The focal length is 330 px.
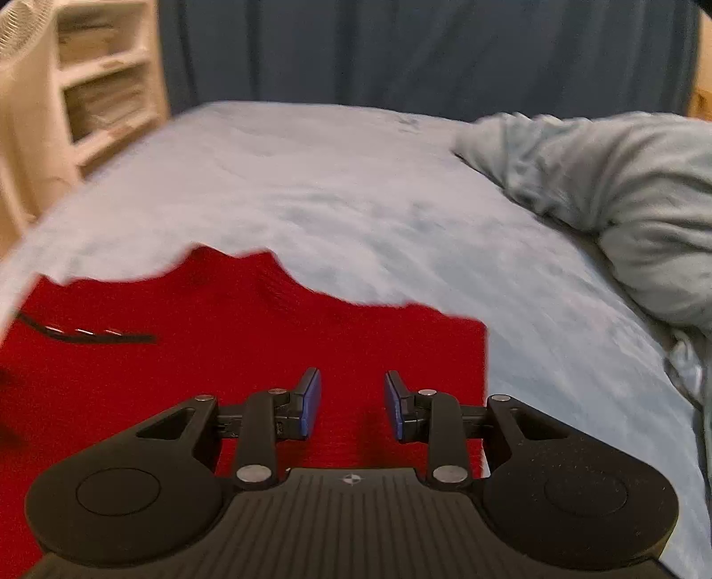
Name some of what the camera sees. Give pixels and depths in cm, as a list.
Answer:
- crumpled grey-blue blanket [622,192]: 33.7 cm
- dark blue curtain [400,45]: 78.9 cm

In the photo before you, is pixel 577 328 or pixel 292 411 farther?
pixel 577 328

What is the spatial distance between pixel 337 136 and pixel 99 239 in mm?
553

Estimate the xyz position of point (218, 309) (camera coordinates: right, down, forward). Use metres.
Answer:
(-0.121, 0.010, 0.279)

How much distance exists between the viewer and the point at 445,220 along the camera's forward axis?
462mm

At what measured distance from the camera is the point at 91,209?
0.431 m

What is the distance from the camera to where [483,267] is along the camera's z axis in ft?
1.275

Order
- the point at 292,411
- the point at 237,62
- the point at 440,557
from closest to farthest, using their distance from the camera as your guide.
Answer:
the point at 440,557, the point at 292,411, the point at 237,62

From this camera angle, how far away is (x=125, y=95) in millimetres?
734

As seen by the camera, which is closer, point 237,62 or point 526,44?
point 526,44

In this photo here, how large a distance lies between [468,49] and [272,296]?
0.973 m

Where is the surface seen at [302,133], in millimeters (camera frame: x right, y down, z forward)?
(-122, -385, 713)

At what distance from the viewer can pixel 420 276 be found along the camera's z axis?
364 millimetres

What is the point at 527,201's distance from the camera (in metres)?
0.538

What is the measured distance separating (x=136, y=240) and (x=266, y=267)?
228 mm

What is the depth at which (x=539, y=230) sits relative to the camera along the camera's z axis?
1.582 feet

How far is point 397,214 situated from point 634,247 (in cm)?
35.0

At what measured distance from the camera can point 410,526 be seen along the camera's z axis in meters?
0.044
